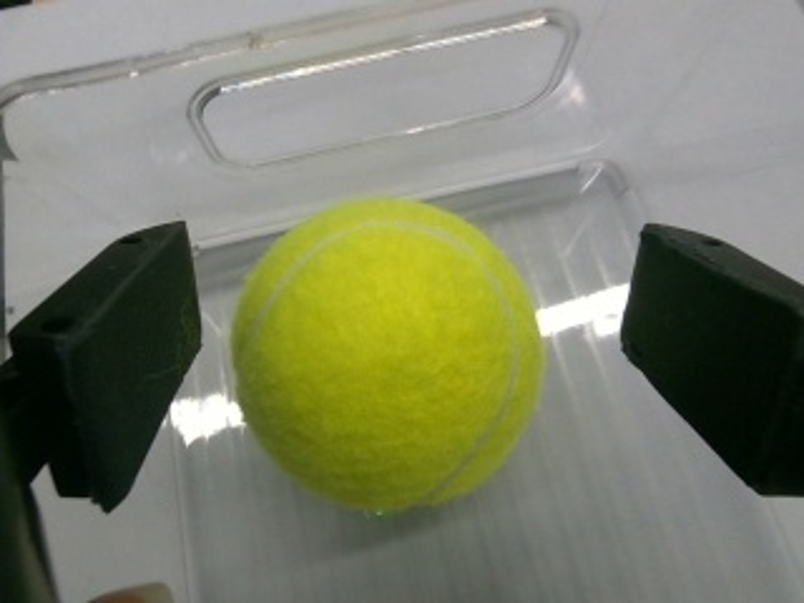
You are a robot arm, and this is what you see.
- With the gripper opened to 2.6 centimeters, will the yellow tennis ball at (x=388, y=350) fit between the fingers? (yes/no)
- No
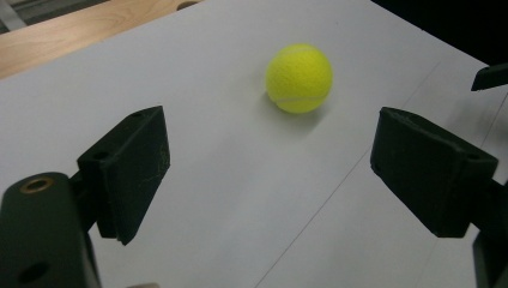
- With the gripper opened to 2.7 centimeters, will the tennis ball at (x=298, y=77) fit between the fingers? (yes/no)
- No
